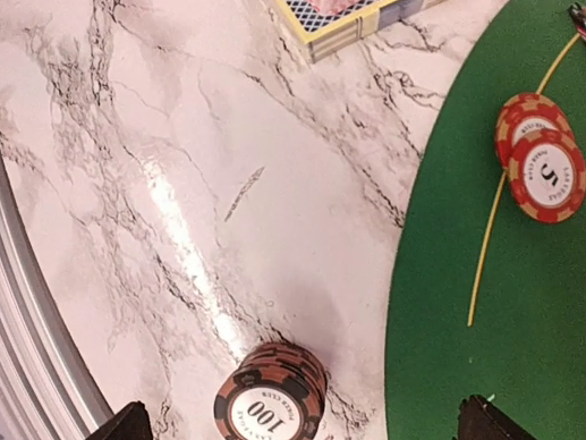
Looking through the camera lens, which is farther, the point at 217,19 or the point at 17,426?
the point at 17,426

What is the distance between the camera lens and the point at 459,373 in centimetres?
15.6

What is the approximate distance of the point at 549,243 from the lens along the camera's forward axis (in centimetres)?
15.1

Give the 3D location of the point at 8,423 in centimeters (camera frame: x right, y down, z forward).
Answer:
(-19.3, 13.5, 19.0)

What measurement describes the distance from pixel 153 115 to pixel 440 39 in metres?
0.138

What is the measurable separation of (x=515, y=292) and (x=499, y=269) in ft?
0.045

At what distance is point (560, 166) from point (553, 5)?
0.297 feet

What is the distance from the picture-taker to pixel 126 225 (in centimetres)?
17.5

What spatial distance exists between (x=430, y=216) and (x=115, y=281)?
14.9 cm

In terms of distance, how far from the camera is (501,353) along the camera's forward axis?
15.4cm

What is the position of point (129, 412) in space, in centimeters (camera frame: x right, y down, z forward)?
(-4.1, 4.7, 8.3)

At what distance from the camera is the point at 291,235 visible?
0.166 metres

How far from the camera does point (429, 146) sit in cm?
15.8

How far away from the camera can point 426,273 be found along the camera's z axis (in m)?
0.158

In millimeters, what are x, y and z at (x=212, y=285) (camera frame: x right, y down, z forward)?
(-36, 29, 170)

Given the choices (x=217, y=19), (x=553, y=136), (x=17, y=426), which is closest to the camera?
(x=553, y=136)

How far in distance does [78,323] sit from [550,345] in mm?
237

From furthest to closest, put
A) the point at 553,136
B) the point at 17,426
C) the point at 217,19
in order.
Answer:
the point at 17,426 → the point at 217,19 → the point at 553,136

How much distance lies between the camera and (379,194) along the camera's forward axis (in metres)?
0.162

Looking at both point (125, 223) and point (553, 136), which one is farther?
point (125, 223)

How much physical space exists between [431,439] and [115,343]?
16.3 cm

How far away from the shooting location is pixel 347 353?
164mm

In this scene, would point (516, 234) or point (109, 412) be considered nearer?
point (516, 234)
